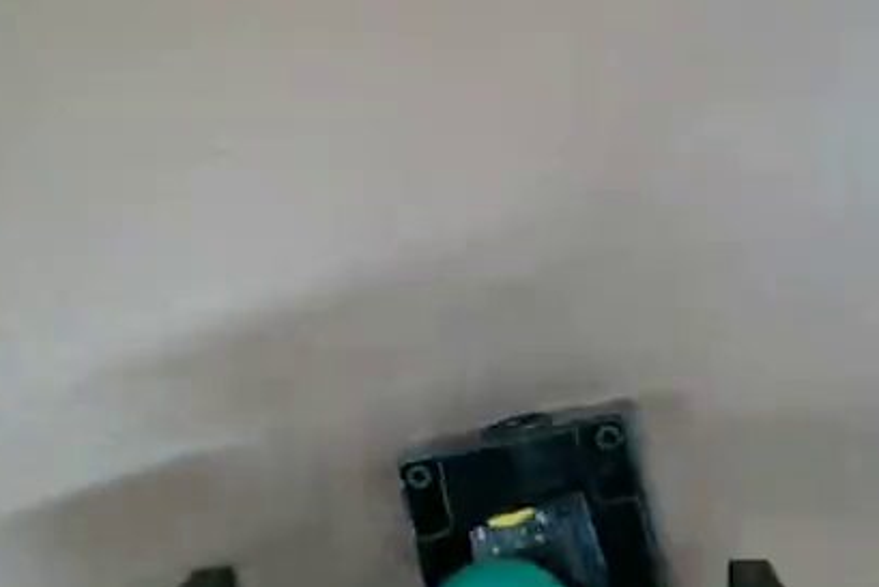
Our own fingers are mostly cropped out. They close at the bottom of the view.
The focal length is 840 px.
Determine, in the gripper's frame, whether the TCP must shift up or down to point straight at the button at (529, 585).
down

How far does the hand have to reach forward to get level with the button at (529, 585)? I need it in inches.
1.8 inches

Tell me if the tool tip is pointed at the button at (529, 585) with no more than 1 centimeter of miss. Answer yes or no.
no

